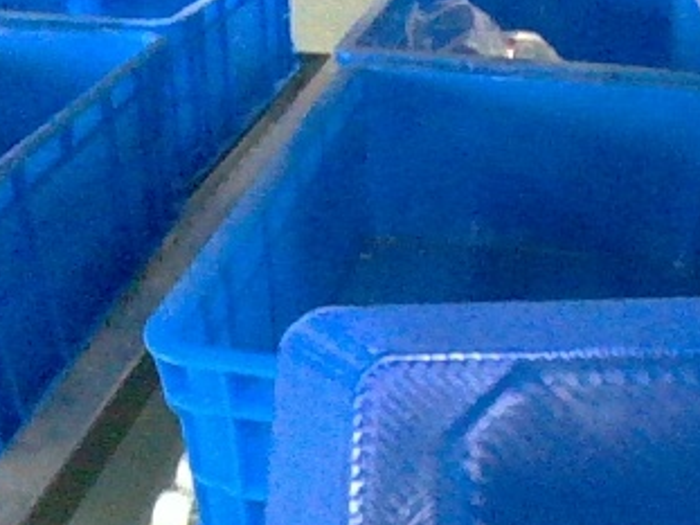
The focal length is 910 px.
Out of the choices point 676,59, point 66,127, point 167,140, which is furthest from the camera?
point 676,59

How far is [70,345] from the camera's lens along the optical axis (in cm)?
67.4

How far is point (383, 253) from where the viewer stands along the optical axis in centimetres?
79.9

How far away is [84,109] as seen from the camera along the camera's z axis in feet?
2.224

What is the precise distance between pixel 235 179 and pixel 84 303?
23.1cm

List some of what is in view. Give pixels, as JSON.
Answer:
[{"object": "empty blue bin", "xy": [536, 194]}]

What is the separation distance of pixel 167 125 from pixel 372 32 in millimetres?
205

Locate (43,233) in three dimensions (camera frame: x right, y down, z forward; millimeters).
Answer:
(-197, -19, 634)

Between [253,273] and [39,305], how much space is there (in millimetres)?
188

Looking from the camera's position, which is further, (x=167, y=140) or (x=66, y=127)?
(x=167, y=140)

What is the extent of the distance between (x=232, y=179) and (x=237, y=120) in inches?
7.42

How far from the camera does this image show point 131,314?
0.714 meters

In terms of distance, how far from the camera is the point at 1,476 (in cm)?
55.2

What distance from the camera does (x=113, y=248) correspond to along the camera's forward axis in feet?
2.454

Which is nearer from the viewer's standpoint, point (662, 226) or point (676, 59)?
point (662, 226)

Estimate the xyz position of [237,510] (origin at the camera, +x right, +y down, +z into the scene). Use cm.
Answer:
(-5.2, 11.8, 43.9)

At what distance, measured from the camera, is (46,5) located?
4.048 feet

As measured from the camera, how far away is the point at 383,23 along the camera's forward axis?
906 millimetres
